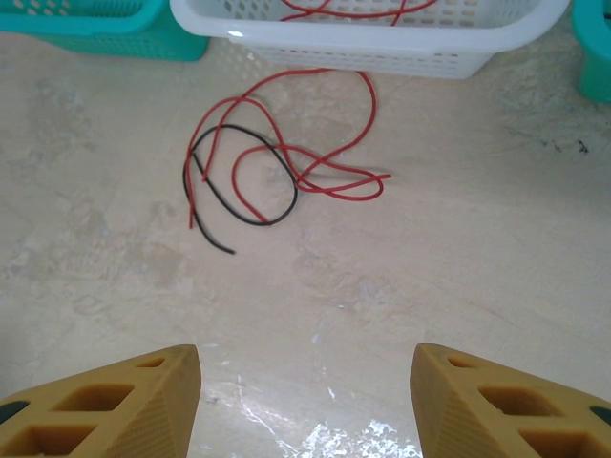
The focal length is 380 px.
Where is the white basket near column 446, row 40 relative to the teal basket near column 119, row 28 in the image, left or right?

right

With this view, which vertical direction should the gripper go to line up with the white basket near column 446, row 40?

up

